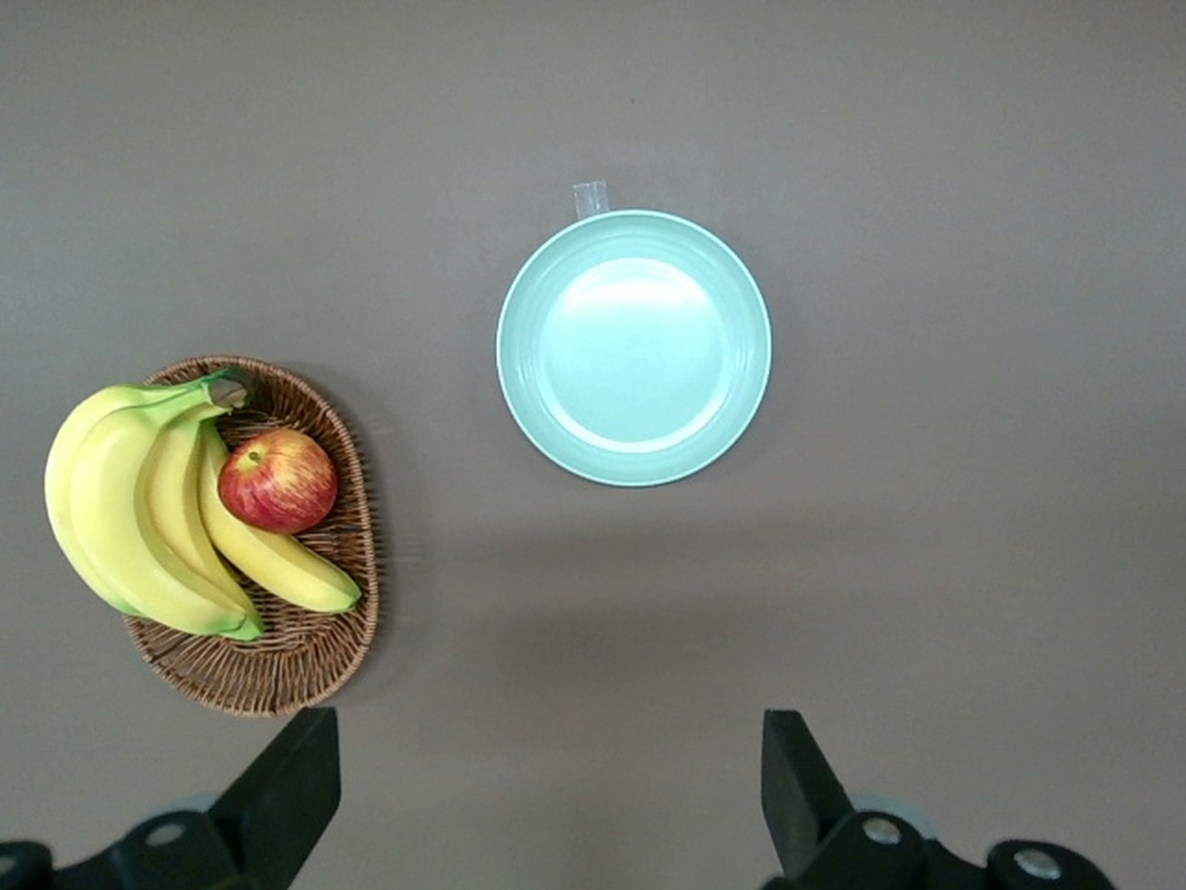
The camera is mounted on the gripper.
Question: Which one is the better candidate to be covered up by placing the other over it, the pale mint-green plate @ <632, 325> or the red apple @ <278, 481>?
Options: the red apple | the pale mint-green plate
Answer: the red apple

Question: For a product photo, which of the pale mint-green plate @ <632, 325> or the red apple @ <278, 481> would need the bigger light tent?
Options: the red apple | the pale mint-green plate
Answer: the pale mint-green plate

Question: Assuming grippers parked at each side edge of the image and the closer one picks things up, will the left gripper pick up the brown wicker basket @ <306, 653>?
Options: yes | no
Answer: yes

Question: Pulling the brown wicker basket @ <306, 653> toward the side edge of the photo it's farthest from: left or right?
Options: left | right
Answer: right

